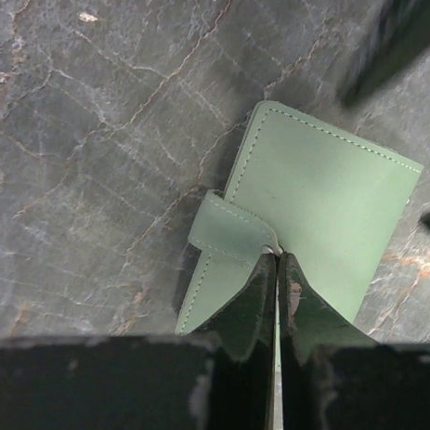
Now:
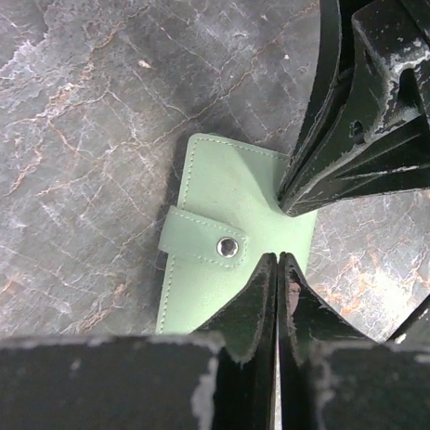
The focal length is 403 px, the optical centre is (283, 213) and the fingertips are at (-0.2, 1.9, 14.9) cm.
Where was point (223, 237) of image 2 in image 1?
[245, 229]
